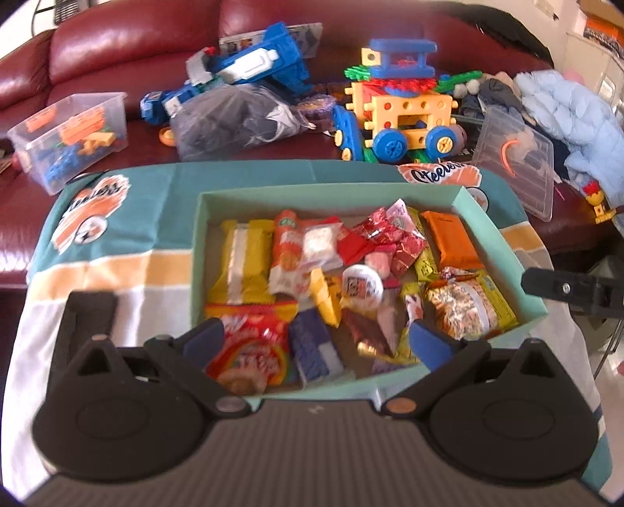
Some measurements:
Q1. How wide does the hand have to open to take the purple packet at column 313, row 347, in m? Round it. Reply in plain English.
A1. The width of the purple packet at column 313, row 347 is 0.04 metres.

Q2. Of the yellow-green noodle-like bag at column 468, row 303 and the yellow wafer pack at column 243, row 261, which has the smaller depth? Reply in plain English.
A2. Between the yellow-green noodle-like bag at column 468, row 303 and the yellow wafer pack at column 243, row 261, the one that comes first in depth is the yellow-green noodle-like bag.

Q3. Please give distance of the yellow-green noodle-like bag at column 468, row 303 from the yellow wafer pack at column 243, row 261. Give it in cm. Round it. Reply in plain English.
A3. Going straight from the yellow-green noodle-like bag at column 468, row 303 to the yellow wafer pack at column 243, row 261 covers 24 centimetres.

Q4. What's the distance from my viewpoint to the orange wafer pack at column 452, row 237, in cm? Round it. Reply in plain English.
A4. From where the picture was taken, the orange wafer pack at column 452, row 237 is about 36 centimetres away.

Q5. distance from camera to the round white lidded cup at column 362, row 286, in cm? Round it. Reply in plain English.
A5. The range from the camera to the round white lidded cup at column 362, row 286 is 29 centimetres.

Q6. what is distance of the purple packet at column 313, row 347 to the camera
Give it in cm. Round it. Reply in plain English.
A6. The purple packet at column 313, row 347 sits 25 centimetres from the camera.

